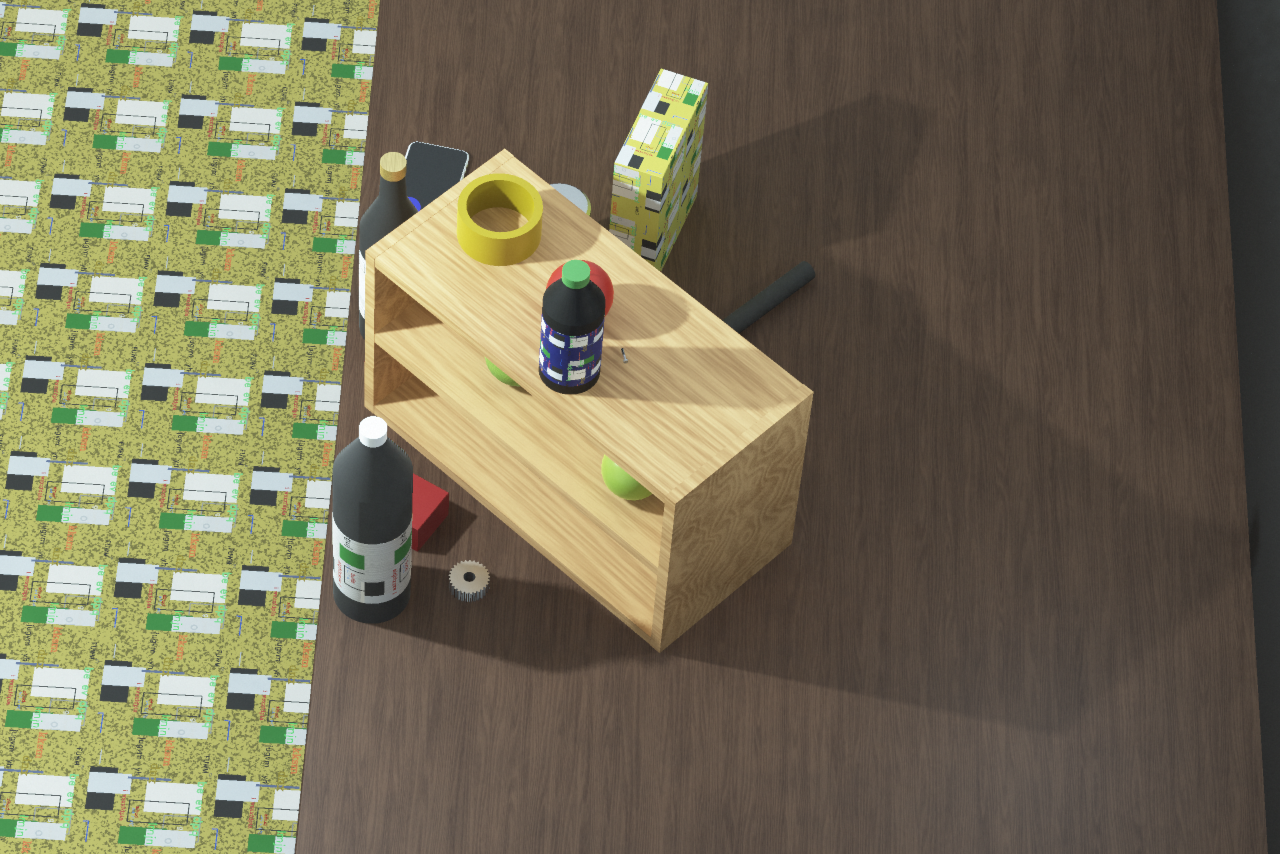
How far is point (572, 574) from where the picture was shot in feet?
15.930

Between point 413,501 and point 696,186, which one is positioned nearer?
point 413,501

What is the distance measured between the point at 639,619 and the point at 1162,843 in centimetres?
63.7

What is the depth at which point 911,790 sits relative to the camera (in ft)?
15.479

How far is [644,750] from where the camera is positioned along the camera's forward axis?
4.730 meters

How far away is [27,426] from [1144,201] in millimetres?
1713

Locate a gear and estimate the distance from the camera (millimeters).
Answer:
[469,574], 4845 millimeters

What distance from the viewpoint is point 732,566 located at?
15.798 ft

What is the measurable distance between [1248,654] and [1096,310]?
0.514 meters

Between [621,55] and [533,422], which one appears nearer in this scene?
[533,422]

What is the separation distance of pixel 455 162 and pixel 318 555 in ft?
2.981

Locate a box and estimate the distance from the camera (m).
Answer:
[659,167], 4.965 m

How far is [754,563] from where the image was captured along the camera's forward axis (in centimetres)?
486.1

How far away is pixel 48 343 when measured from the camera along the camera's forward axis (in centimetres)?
613.7

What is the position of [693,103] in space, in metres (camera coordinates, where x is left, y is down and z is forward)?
(-0.063, -0.382, 5.028)

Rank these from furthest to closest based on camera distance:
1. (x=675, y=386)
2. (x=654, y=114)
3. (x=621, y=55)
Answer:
(x=621, y=55) → (x=654, y=114) → (x=675, y=386)

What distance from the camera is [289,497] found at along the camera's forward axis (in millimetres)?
5997

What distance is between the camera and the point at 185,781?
570.7cm

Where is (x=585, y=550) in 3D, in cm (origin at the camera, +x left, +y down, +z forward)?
(6.2, 14.1, 487.0)
